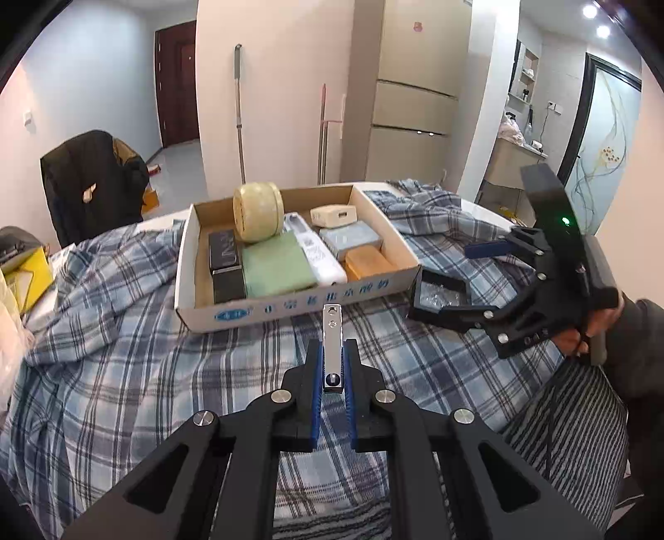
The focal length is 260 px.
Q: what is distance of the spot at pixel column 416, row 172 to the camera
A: Roughly 135.1 cm
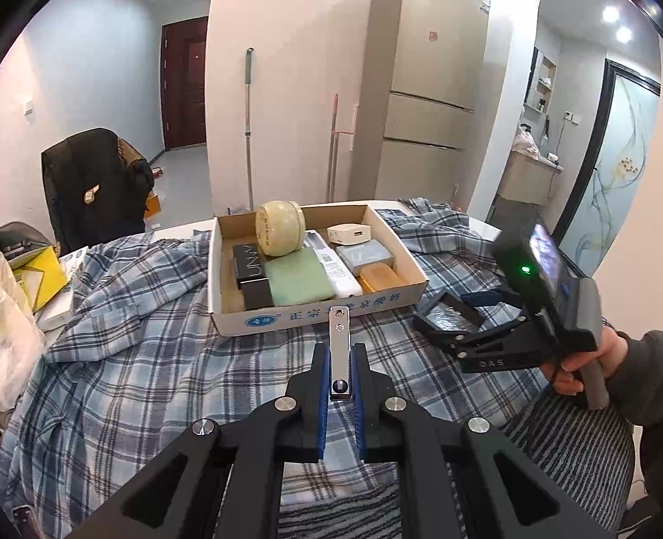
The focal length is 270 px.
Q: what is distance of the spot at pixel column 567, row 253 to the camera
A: Roughly 186.5 cm
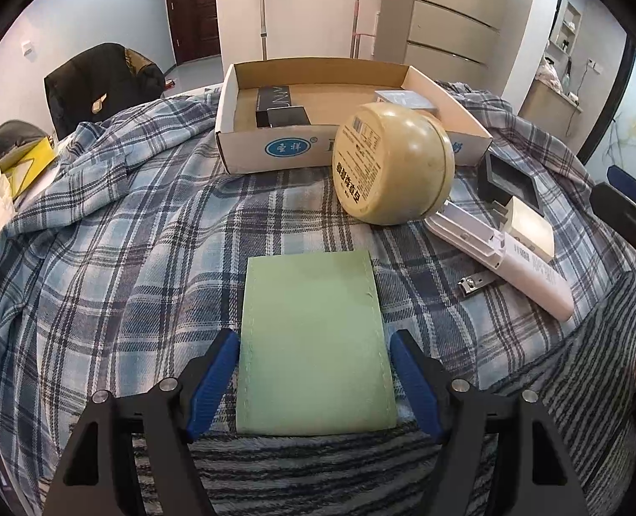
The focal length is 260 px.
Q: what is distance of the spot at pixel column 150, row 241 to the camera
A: Roughly 15.1 cm
